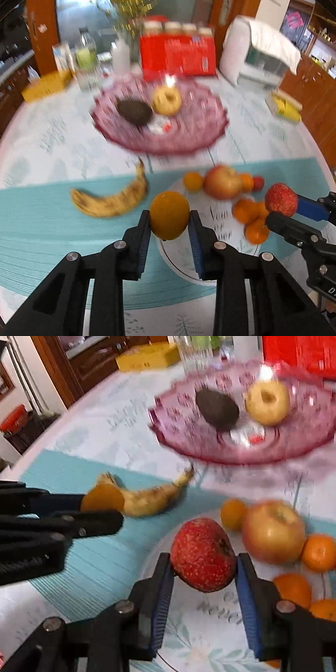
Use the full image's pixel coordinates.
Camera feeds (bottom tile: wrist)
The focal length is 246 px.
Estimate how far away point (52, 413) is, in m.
1.308
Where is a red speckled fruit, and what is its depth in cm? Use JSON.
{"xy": [203, 554], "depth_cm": 10.4}
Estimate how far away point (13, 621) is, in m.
0.234
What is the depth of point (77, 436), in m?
0.470
